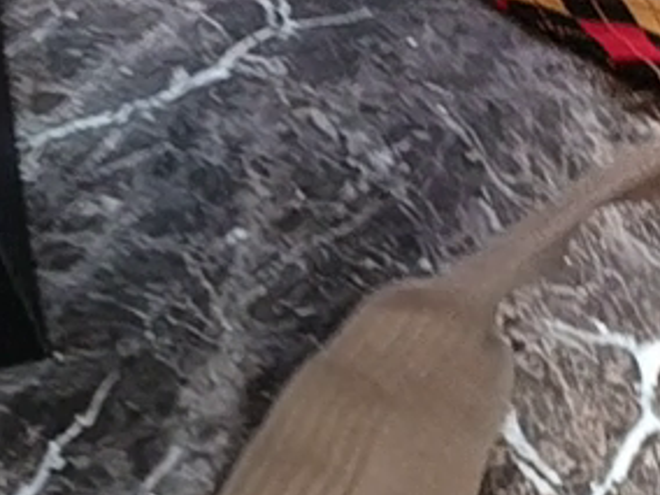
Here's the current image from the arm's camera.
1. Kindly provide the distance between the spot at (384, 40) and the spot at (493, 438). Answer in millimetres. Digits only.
195
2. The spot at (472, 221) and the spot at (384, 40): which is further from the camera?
spot at (384, 40)
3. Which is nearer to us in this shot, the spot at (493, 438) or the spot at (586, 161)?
spot at (493, 438)
